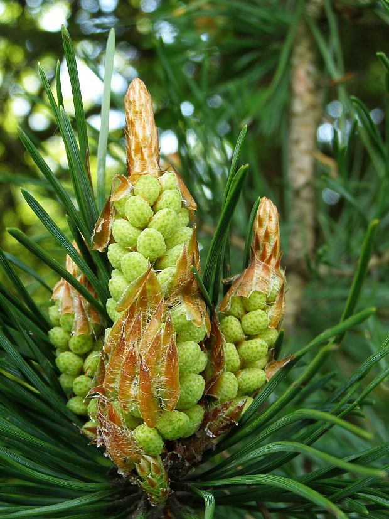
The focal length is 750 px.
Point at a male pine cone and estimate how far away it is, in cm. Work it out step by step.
Location: (166, 324)
Opposite edges: (144, 85), (163, 499)
Apparent span = sqrt((163 - 144)**2 + (499 - 85)**2) = 414 px
Actual span ~ 6.3 cm
Depth = focal length * actual span / apparent span = 750 * 6.3 / 414 = 11.4 cm
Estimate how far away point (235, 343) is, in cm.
12.2
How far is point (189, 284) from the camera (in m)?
0.111
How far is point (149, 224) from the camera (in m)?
0.113
